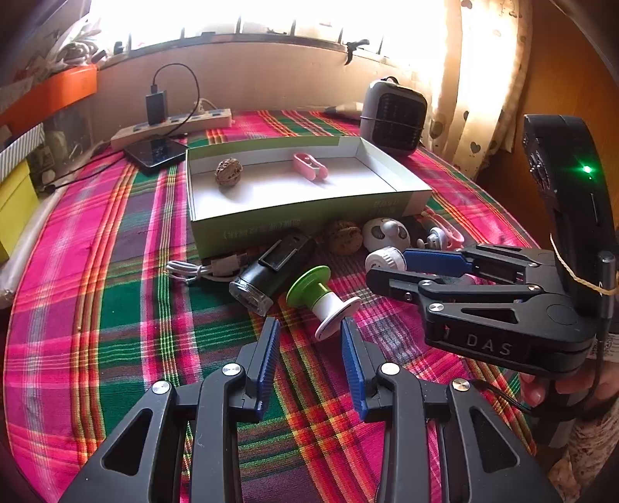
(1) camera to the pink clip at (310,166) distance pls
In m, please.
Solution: 0.253
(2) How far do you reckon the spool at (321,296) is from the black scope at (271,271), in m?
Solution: 0.034
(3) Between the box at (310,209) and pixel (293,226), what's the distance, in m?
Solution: 0.019
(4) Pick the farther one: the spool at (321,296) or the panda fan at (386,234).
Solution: panda fan
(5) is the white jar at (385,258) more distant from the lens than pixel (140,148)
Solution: No
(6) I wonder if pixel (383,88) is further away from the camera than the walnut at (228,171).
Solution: Yes
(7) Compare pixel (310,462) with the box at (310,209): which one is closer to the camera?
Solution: pixel (310,462)
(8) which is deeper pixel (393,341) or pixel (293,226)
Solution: pixel (293,226)
